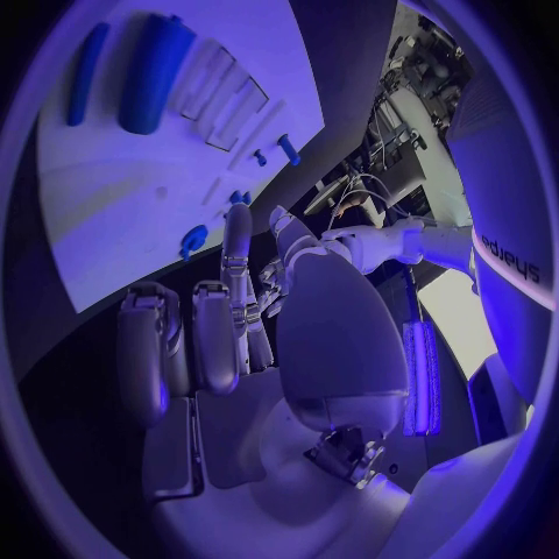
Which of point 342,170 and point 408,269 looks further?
point 342,170

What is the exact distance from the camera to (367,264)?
1.142ft

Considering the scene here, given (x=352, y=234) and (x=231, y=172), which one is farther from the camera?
(x=352, y=234)

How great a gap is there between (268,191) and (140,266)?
33.5 cm

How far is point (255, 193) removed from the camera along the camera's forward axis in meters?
0.348

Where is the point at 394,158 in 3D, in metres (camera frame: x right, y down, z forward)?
(1.089, -0.875, 1.025)

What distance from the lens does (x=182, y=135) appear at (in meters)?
0.111

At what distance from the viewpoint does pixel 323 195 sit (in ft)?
5.711

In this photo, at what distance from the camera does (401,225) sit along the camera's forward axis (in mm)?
372

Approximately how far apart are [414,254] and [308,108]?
44.0 centimetres

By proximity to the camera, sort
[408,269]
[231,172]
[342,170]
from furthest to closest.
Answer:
1. [342,170]
2. [408,269]
3. [231,172]

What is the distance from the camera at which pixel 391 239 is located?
365 mm

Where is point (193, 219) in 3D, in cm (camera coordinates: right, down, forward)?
(-14.5, -8.4, 25.0)

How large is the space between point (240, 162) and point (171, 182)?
0.101 meters

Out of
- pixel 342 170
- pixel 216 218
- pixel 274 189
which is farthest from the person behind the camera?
pixel 342 170

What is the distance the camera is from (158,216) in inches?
6.78

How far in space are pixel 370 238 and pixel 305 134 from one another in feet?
0.828

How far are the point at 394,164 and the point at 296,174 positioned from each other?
1.338m

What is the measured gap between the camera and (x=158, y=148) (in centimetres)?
10.3

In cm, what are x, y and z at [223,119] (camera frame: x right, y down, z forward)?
(-4.9, -11.9, 11.3)

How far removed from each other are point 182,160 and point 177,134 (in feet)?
0.101

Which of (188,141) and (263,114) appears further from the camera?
(263,114)

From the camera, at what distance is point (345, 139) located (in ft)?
1.280
